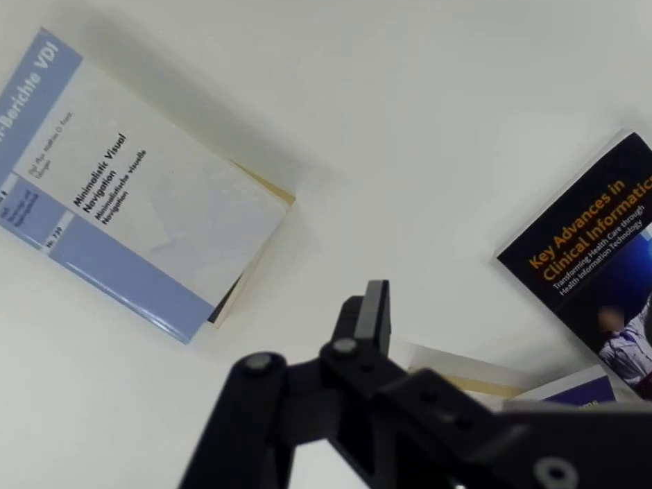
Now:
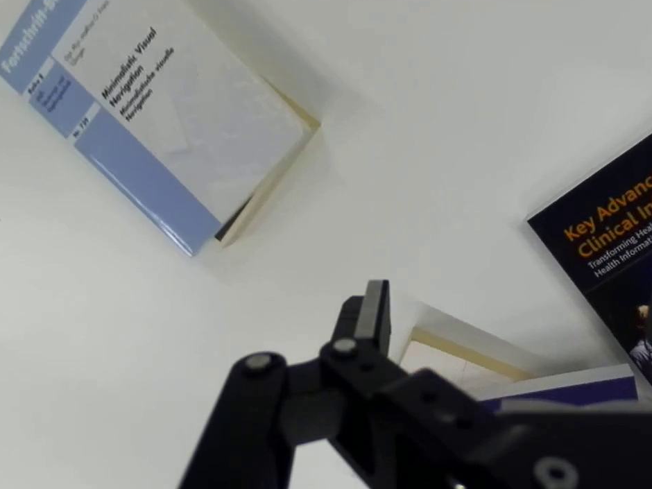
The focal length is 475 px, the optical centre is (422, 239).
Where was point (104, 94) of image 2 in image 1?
[76, 202]
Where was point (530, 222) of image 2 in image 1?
[499, 258]
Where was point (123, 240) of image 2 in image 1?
[106, 337]
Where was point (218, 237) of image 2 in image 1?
[210, 320]
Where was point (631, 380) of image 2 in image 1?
[606, 379]
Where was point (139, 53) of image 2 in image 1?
[109, 158]
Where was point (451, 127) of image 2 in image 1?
[417, 185]
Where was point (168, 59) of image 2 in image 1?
[141, 160]
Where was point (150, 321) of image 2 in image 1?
[144, 412]
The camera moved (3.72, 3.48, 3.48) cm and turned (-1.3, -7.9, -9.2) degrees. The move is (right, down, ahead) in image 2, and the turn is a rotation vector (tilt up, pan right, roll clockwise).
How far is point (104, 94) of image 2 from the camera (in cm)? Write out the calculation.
In image 1: (76, 202)
Lens distortion: small
Without the rotation = (76, 202) rotated by (1.3, 7.9, 9.2) degrees = (177, 149)
Disparity in x = 177 - 104 = 73 px
Pixels from centre = 177 - 422 = -245 px
Depth = (focal length · move right - pixels from centre · move ahead) / disparity = (475 · 3.72 - (-245) · 3.48) / 73 = (1767 - (-852.6)) / 73 = 2619.6 / 73 = 35.9 cm
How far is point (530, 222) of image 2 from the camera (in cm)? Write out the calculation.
In image 1: (499, 258)
Lens distortion: small
Without the rotation = (499, 258) rotated by (1.3, 7.9, 9.2) degrees = (564, 265)
Disparity in y = 265 - 222 = 43 px
Pixels from centre = 265 - 239 = 26 px
Depth = (focal length · move down - pixels from centre · move ahead) / disparity = (475 · 3.48 - 26 · 3.48) / 43 = (1653 - 90.48) / 43 = 1562.52 / 43 = 36.3 cm
